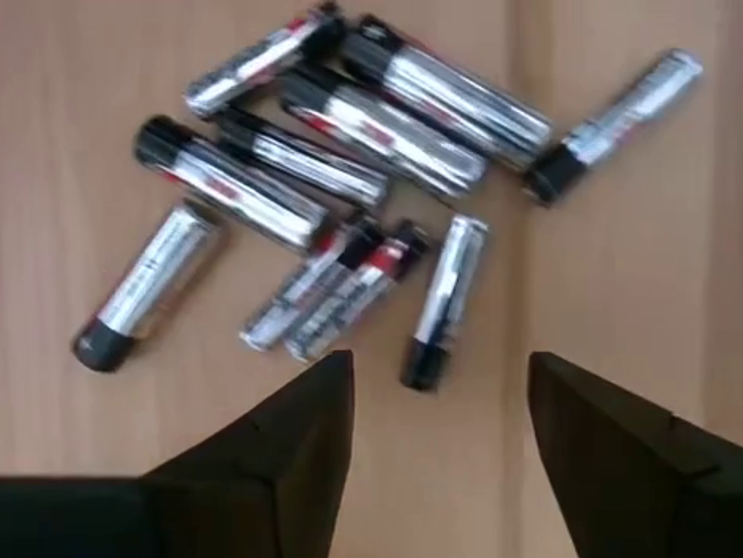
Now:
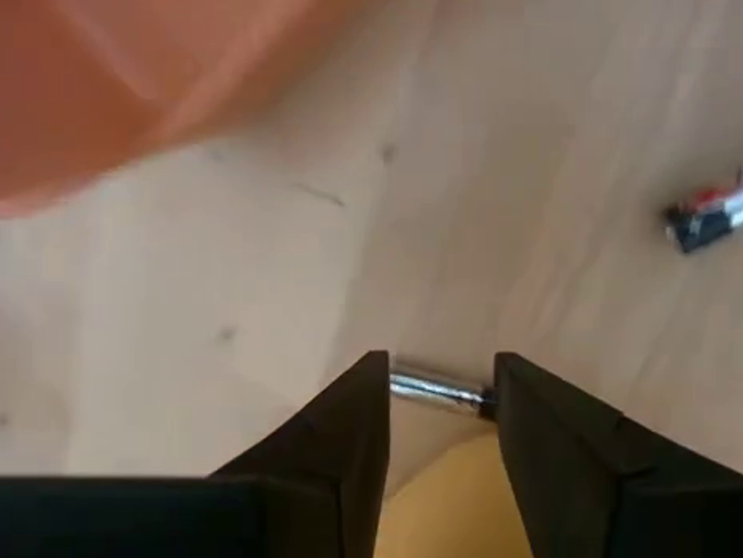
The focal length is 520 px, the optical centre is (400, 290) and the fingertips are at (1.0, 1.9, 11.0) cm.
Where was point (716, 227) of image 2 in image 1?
[106, 338]
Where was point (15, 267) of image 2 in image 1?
out of view
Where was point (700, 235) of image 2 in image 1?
[95, 348]
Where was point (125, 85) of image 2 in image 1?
out of view
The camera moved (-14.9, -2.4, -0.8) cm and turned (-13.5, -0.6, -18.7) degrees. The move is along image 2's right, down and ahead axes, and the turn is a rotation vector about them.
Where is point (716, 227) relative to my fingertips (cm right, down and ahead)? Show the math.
Match in image 1: (106, 338)
Lens distortion: small
With the camera's turn undone = (106, 338) rotated by (13.5, 0.6, 18.7) degrees = (125, 118)
Shift in x = 125 − 716 = -591 px
Pixels from centre = 125 − 400 = -275 px
Depth = (focal length × move right − pixels from centre × move ahead) ÷ shift = (520 × (-14.9) − (-275) × (-0.8)) ÷ (-591) = (-7748 − 220) ÷ (-591) = -7968 ÷ (-591) = 13.5 cm
Right of the camera = (x − centre x) × depth ÷ focal length = (716 − 400) × 13.5 ÷ 520 = 8.2 cm
Down from the camera = (y − centre y) × depth ÷ focal length = (227 − 290) × 13.5 ÷ 520 = -1.6 cm
From the fingertips = (right, down, depth) − fingertips = (8.2, -1.6, 13.5) − (1.0, 1.9, 11.0) = (7.2, -3.5, 2.5) cm
Between the fingers? no
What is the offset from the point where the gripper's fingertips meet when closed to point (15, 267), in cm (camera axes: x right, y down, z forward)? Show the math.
Match in image 1: out of view, so can't triangulate
Depth by eye ≈ 19.8 cm
Right of the camera ≈ -14.9 cm
Down from the camera ≈ -0.9 cm
From the fingertips = (right, down, depth) − fingertips = (-14.9, -0.9, 19.8) − (1.0, 1.9, 11.0) = (-15.9, -2.8, 8.8) cm
Between the fingers? no
